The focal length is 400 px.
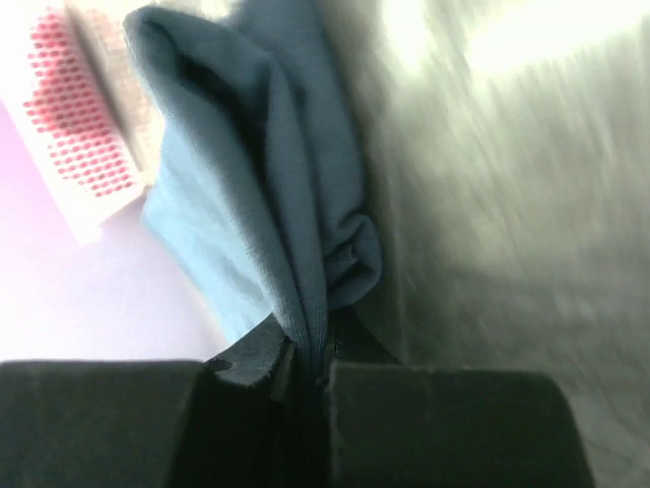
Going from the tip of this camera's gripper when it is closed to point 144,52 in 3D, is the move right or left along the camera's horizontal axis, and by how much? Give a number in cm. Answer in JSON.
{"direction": "left", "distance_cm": 4.2}

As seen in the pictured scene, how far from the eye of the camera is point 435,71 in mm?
77

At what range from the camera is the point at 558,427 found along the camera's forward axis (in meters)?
0.031

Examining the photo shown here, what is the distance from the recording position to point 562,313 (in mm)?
76

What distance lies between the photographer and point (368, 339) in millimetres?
92

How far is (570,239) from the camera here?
6.8 cm

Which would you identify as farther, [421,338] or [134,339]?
[134,339]

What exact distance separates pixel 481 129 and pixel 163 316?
84.5cm

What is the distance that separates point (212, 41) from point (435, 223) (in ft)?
0.238

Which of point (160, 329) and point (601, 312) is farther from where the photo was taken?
point (160, 329)

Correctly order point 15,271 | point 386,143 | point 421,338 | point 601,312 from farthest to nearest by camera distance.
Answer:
1. point 15,271
2. point 421,338
3. point 386,143
4. point 601,312

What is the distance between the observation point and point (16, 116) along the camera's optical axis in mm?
469

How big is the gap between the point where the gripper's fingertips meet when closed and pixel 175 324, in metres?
0.765

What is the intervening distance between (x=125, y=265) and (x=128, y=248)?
0.034m

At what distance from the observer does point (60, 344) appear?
2.406ft

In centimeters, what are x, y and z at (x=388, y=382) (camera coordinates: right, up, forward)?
(0.5, -1.2, 3.3)

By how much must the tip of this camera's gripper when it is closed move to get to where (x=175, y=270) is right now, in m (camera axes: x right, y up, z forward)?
(-0.315, -0.041, 0.660)

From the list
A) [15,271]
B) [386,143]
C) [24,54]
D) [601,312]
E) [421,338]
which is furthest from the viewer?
[15,271]

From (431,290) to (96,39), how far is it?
45.7 cm

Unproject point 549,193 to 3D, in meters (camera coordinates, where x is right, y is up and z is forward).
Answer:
(0.037, 0.008, 0.068)

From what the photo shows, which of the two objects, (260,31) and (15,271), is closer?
(260,31)

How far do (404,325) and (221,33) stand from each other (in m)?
0.098

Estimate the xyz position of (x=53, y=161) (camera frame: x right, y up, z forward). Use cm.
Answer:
(-35.2, 10.1, 49.6)

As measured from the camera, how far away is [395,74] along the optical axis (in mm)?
86

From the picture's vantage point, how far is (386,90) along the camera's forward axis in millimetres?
91

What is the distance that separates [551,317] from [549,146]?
3.4cm

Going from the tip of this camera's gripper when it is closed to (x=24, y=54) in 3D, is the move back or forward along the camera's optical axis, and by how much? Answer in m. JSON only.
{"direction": "forward", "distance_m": 0.320}
